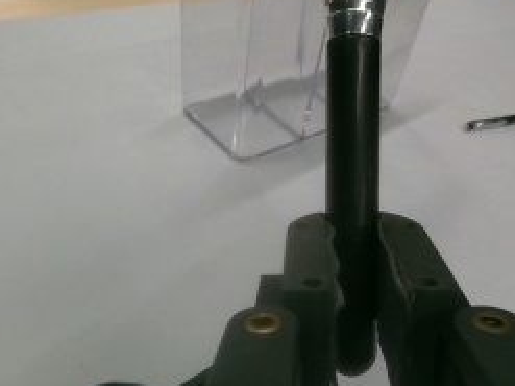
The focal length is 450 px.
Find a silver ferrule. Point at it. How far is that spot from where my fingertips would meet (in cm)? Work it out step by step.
Where the fingertips would meet: at (347, 253), depth ~ 11.4 cm
Silver ferrule: at (355, 19), depth ~ 8.0 cm
Ahead = object depth - fingertip depth = 8.0 - 11.4 = -3.4 cm
Right of the fingertips ~ -0.1 cm
Down from the fingertips ~ -4.4 cm
Distance = sqrt(ahead**2 + right**2 + down**2) = sqrt((-3.4)**2 + (-0.1)**2 + (-4.4)**2) = 5.6 cm
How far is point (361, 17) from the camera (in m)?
0.08
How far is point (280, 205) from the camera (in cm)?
21.7
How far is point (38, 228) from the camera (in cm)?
18.2
